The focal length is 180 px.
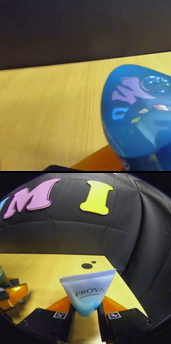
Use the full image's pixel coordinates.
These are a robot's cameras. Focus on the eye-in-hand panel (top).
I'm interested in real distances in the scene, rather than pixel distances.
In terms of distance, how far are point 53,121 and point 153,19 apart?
1.026 feet

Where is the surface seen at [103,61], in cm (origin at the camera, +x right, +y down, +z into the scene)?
(4.3, -6.4, 41.2)

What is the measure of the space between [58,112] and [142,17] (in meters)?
0.280

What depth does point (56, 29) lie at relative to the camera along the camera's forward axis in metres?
0.368

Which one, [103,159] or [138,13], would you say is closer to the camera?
[103,159]

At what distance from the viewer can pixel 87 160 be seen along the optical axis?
0.115 meters

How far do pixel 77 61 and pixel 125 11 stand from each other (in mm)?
176

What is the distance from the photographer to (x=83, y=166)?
0.350ft

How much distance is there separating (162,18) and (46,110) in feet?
1.064

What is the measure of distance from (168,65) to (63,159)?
0.299 meters

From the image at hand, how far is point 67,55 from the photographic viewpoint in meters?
0.412

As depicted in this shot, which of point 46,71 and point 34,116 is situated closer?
point 34,116

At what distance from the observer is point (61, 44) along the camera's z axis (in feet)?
1.286

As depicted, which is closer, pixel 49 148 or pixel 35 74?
pixel 49 148

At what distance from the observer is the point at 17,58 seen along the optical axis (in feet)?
1.407

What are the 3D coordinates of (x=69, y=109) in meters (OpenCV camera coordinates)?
(-0.030, 0.046, 0.297)

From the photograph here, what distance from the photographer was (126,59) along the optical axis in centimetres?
40.4

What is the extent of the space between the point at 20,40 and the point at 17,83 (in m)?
0.109

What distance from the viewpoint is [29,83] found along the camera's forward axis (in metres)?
0.394

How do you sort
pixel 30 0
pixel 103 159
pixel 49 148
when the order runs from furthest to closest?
pixel 30 0
pixel 49 148
pixel 103 159

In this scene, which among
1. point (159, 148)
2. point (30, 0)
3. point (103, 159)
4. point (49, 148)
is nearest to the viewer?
point (159, 148)

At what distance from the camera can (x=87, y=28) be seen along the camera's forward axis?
1.178 ft

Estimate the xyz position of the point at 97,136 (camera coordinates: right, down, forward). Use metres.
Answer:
(0.011, 0.081, 0.240)
